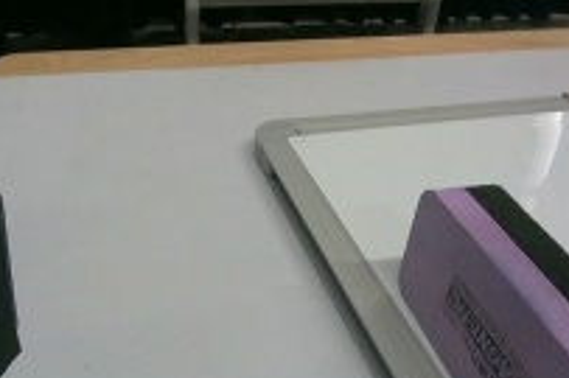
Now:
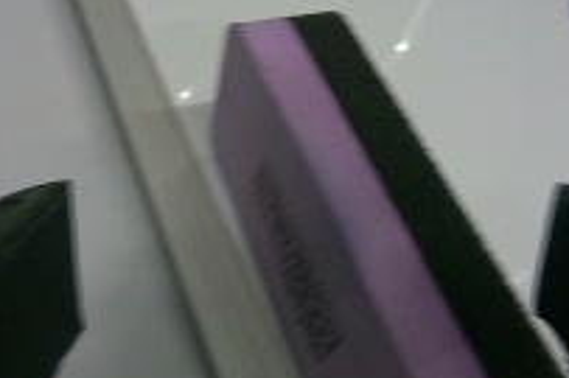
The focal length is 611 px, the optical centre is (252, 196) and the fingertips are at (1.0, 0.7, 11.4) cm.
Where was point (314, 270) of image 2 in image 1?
[504, 345]
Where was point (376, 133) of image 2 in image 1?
[539, 252]
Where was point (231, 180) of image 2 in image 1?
[416, 309]
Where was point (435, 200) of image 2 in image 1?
out of view
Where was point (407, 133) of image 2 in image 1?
[562, 253]
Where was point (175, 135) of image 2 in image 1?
[371, 278]
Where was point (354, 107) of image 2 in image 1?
[520, 238]
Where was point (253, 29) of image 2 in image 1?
[441, 193]
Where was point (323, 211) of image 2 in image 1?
[513, 295]
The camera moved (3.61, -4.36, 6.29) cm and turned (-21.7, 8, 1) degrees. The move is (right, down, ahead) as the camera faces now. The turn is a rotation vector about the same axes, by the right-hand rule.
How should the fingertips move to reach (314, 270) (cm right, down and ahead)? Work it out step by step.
Same point in image 1: (504, 345)
Lens distortion: small
With the camera's turn undone = (504, 345) rotated by (21.7, -8, -1) degrees = (405, 105)
Parallax in y = 105 − 270 = -165 px
Pixels from centre = 105 − 196 = -91 px
Depth = (focal length × move down − pixels from centre × move ahead) ÷ parallax = (611 × (-4.36) − (-91) × 6.29) ÷ (-165) = (-2663.96 − (-572.39)) ÷ (-165) = -2091.57 ÷ (-165) = 12.7 cm
Right of the camera = (x − centre x) × depth ÷ focal length = (314 − 252) × 12.7 ÷ 611 = 1.3 cm
Down from the camera = (y − centre y) × depth ÷ focal length = (270 − 196) × 12.7 ÷ 611 = 1.5 cm
From the fingertips = (right, down, depth) − fingertips = (1.3, 1.5, 12.7) − (1.0, 0.7, 11.4) = (0.3, 0.8, 1.3) cm
Between the fingers? maybe
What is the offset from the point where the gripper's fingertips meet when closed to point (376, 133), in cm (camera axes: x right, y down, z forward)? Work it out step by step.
Same point in image 1: (539, 252)
Lens distortion: small
With the camera's turn undone = (539, 252) rotated by (21.7, -8, -1) degrees = (448, 14)
Parallax in y = 14 − 133 = -119 px
Pixels from centre = 14 − 196 = -182 px
Depth = (focal length × move down − pixels from centre × move ahead) ÷ parallax = (611 × (-4.36) − (-182) × 6.29) ÷ (-119) = (-2663.96 − (-1144.78)) ÷ (-119) = -1519.18 ÷ (-119) = 12.8 cm
Right of the camera = (x − centre x) × depth ÷ focal length = (376 − 252) × 12.8 ÷ 611 = 2.6 cm
Down from the camera = (y − centre y) × depth ÷ focal length = (133 − 196) × 12.8 ÷ 611 = -1.3 cm
From the fingertips = (right, down, depth) − fingertips = (2.6, -1.3, 12.8) − (1.0, 0.7, 11.4) = (1.6, -2.0, 1.4) cm
Between the fingers? no
